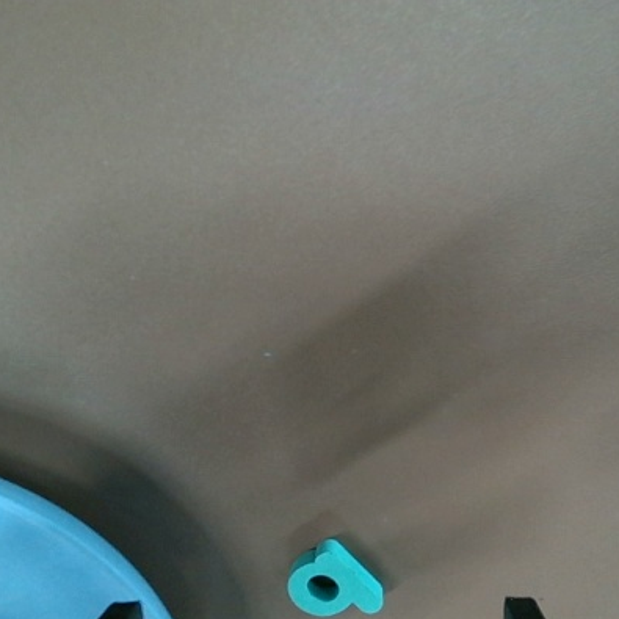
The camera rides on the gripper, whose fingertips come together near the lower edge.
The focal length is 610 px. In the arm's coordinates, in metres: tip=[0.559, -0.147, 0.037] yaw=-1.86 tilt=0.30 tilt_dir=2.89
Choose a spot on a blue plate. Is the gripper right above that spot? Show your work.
Blue plate: at (33, 547)
Where the gripper would land: (332, 514)
Offset right in the picture ≈ -0.100 m
Offset up in the picture ≈ -0.006 m
Picture right, in the arm's axes = (cos(yaw), sin(yaw)) = (cos(-1.86), sin(-1.86)) = (-0.285, -0.958)
Picture up, in the arm's axes = (-sin(yaw), cos(yaw)) = (0.958, -0.285)
Move = offset right · picture right + offset up · picture up = -0.100 · (-0.285, -0.958) + (-0.006) · (0.958, -0.285) = (0.023, 0.098) m
Goal = tip + move = (0.559, -0.147) + (0.023, 0.098) = (0.582, -0.049) m
Distance to move = √(0.023² + 0.098²) = 0.101 m
Lined up (within 0.02 m)? 0.101 ≥ 0.02, so no
